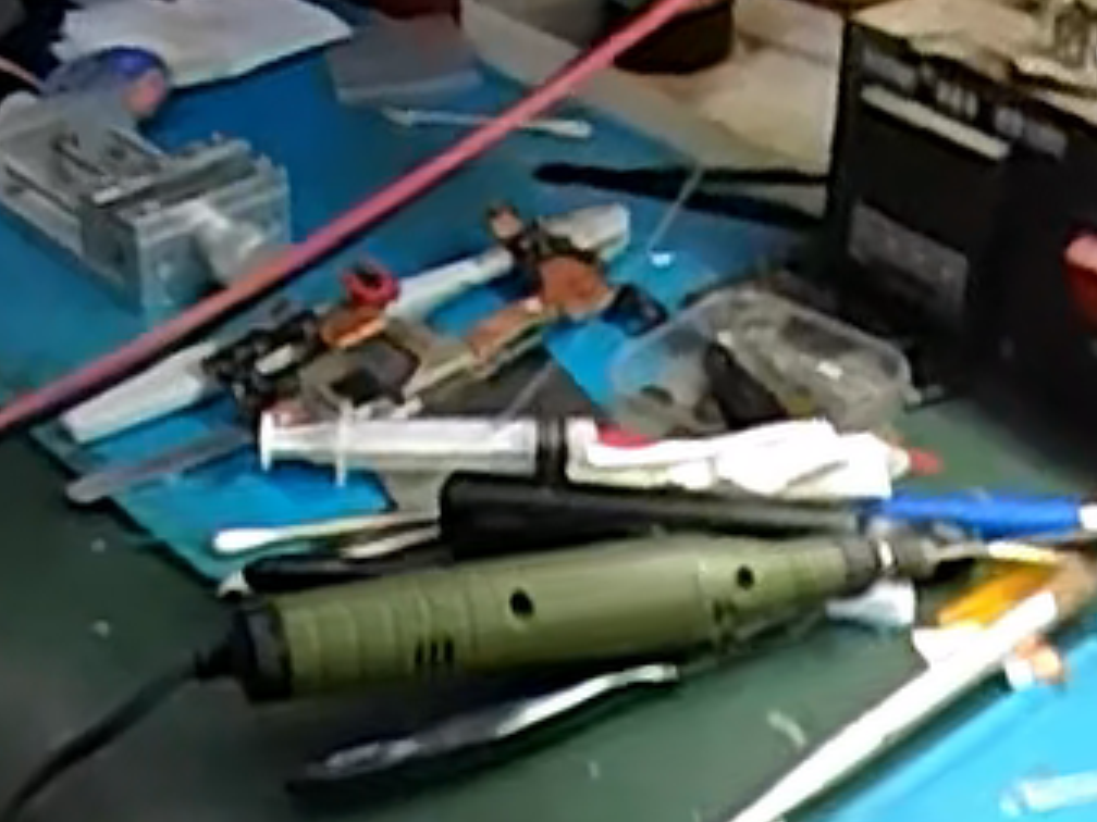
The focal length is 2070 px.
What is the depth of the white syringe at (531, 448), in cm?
52.1
